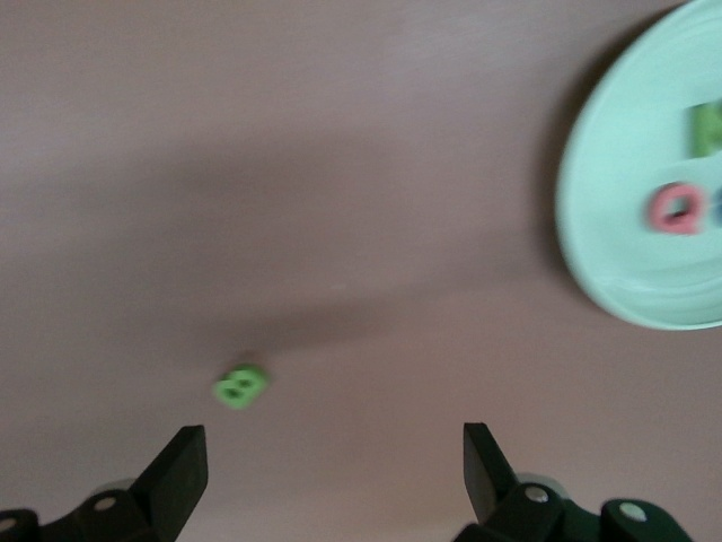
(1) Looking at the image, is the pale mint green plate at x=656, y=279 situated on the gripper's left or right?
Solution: right
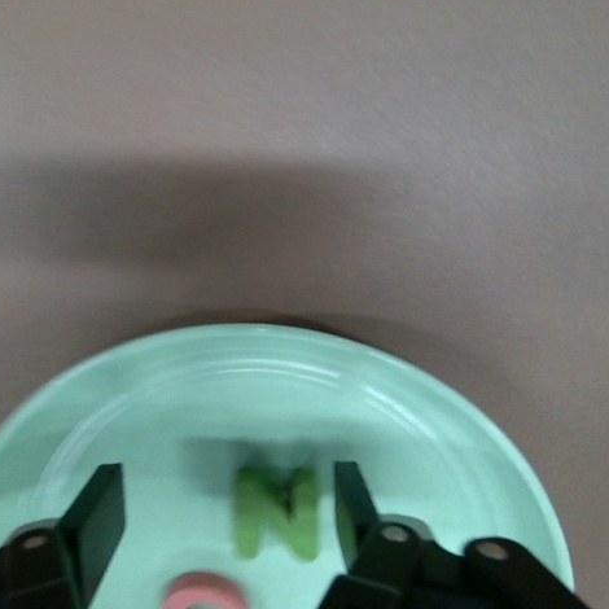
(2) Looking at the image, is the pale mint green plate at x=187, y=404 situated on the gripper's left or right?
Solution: left
